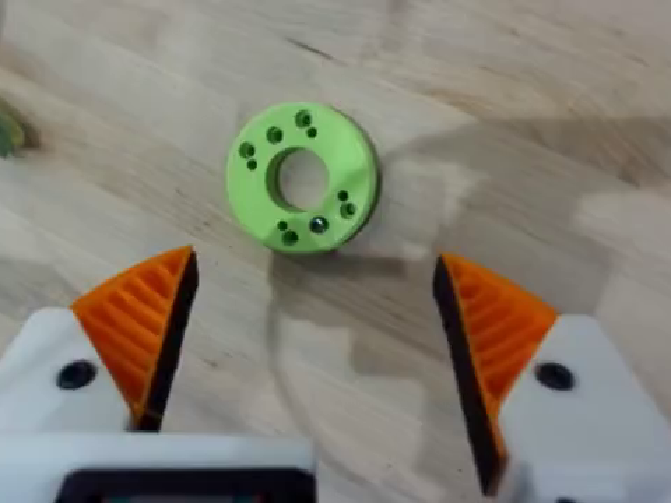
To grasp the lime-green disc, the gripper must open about eighty-seven millimetres.
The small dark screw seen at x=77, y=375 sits one hundred forty-six millimetres from the camera.
